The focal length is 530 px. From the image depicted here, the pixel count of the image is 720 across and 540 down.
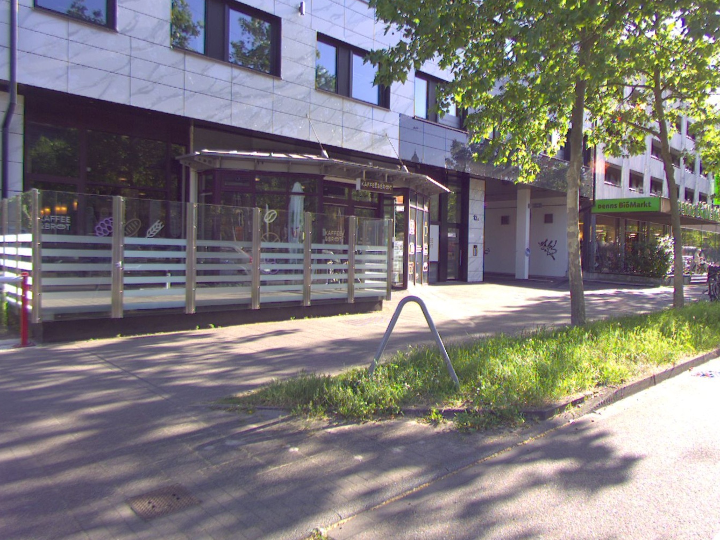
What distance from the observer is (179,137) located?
45.7ft

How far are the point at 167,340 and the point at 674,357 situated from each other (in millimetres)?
7233

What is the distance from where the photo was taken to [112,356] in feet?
22.7

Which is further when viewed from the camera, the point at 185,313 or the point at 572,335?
the point at 185,313

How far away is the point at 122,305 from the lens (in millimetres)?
8494

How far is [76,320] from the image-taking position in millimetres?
8165

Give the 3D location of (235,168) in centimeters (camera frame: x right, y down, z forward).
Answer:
(-312, -248, 1356)

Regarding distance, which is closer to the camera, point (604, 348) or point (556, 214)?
point (604, 348)

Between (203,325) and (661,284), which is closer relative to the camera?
(203,325)

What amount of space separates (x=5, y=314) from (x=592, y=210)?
25935 millimetres

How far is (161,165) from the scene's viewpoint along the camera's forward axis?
48.3 ft

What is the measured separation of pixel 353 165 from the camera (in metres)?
14.5

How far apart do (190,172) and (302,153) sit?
296cm

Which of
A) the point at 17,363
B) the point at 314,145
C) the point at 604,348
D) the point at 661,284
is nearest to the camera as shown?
the point at 17,363

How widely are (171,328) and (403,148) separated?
10.6m

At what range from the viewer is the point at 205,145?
14.3 m

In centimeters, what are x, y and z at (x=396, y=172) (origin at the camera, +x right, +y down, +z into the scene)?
(109, -274, 1547)

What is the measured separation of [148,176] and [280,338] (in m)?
9.27

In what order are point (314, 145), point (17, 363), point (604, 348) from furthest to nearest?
point (314, 145) > point (604, 348) > point (17, 363)

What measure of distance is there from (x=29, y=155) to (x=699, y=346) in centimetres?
1367

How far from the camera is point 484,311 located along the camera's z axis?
1224 cm

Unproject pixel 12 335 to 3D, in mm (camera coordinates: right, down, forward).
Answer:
(-5141, 932, 8188)

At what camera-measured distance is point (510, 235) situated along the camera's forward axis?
3040 centimetres
